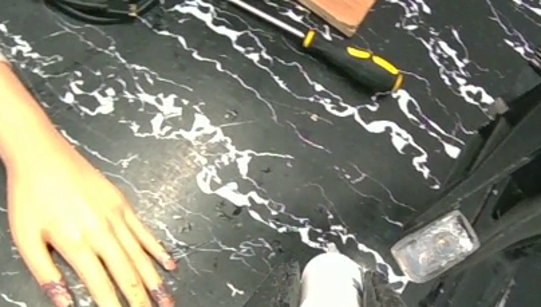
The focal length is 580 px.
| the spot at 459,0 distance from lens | 66.3 centimetres. |
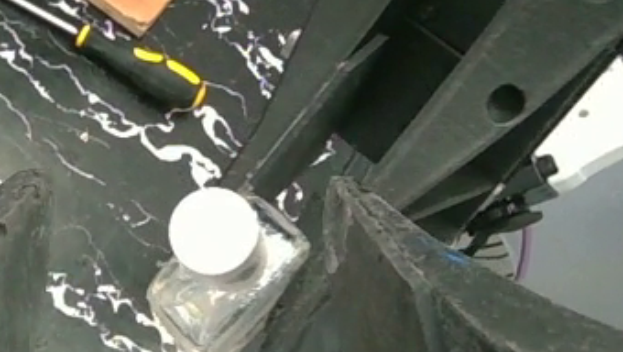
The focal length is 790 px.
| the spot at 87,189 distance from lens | 54.0 centimetres. |
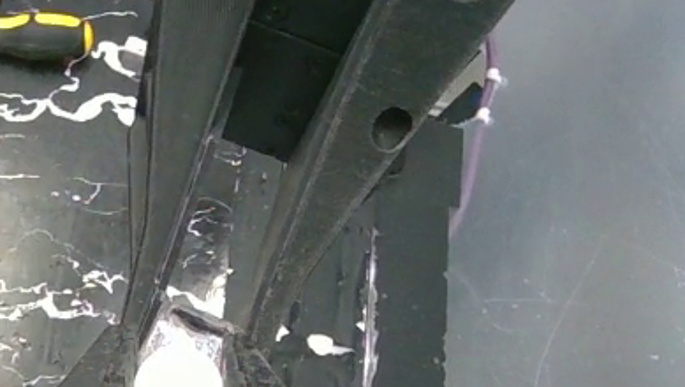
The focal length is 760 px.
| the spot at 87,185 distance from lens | 47.4 centimetres. |
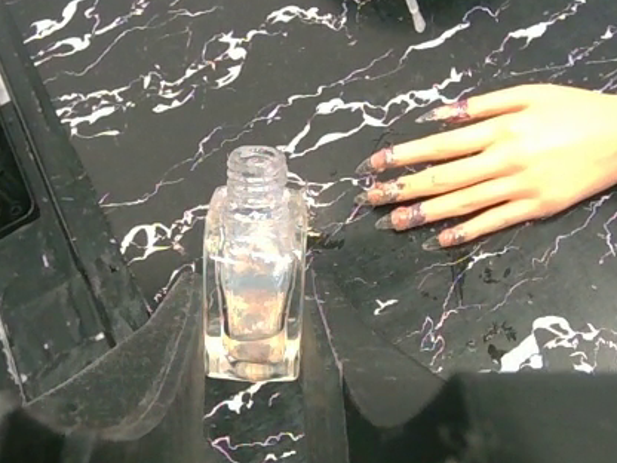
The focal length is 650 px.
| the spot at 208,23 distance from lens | 53.9 centimetres. |
